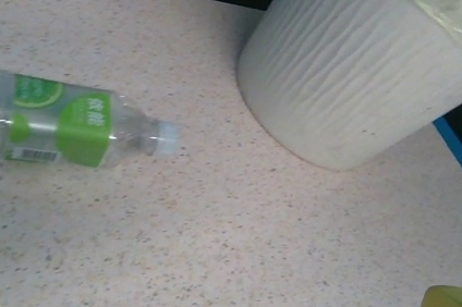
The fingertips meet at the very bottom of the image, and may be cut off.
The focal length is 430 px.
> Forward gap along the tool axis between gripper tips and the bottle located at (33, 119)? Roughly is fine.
0.21 m.
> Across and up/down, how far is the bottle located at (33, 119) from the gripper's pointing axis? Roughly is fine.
Left: 0.12 m, then down: 0.04 m.
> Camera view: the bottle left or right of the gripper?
Left.
